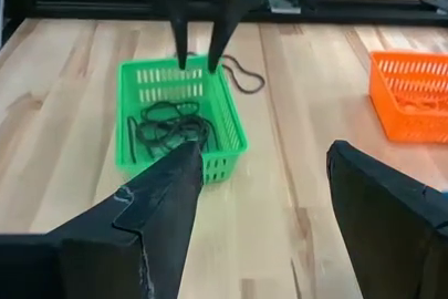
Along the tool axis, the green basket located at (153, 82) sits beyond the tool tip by 30 cm.
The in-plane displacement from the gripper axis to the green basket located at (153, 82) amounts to 11 cm left and 8 cm down.
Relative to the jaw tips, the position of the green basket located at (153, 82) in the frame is higher.
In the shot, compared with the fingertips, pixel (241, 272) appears lower.
